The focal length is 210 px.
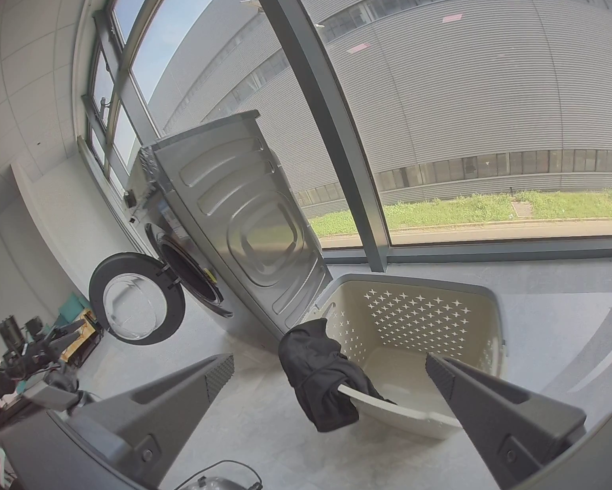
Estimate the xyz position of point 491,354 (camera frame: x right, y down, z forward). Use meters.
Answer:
(0.321, 0.193, 0.245)

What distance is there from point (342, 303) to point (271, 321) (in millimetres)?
246

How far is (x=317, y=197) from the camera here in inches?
40.13

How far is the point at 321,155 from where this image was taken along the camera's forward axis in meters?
0.87

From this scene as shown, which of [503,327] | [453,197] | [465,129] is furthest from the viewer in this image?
[453,197]

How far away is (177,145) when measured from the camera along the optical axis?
0.42 m

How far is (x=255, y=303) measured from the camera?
58.0 centimetres

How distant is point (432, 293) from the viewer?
0.37 m

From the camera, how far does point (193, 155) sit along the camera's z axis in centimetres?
45.8

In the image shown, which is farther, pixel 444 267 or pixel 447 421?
pixel 444 267

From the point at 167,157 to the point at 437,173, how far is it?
0.84 meters

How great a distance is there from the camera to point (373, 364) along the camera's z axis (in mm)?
586

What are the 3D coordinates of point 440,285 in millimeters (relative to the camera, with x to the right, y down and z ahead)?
(264, 79, 351)

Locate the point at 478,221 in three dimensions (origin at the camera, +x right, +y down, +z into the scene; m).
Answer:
(0.693, -0.100, 0.664)

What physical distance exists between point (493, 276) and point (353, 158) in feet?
2.37

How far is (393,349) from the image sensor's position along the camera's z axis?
585mm

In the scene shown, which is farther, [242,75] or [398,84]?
[242,75]

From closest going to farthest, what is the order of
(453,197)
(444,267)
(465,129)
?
(465,129) < (453,197) < (444,267)

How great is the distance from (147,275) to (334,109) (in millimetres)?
976

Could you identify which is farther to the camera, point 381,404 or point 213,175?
point 213,175

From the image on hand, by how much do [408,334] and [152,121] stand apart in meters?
2.20

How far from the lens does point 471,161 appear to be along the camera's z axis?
547 millimetres

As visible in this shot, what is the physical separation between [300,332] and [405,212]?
691mm
